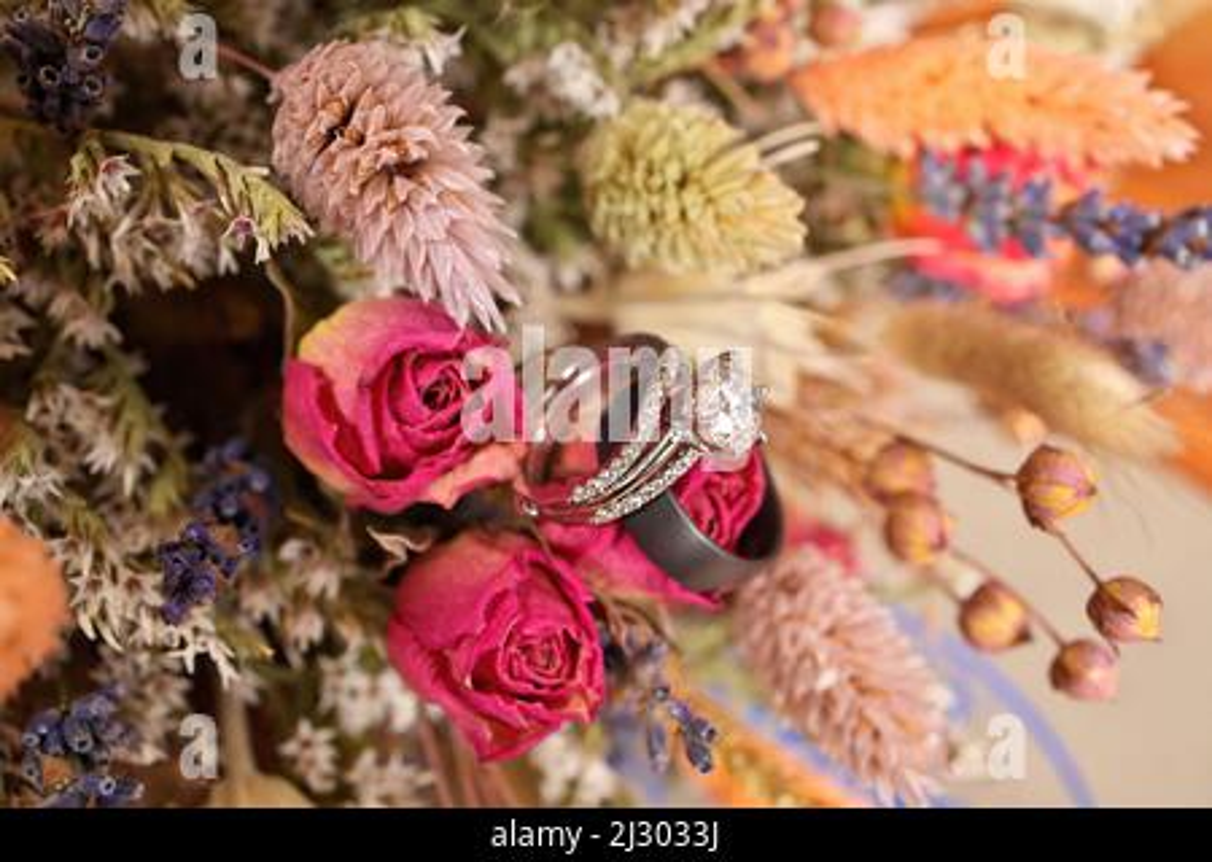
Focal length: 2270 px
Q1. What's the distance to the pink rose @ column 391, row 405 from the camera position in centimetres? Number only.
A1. 20.0

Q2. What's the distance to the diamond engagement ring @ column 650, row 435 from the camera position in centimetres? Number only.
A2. 19.9

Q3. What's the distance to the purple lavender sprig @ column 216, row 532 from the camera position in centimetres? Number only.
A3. 20.4

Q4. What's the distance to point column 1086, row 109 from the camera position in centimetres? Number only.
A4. 23.0

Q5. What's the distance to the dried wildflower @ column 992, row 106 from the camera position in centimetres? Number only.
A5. 23.3

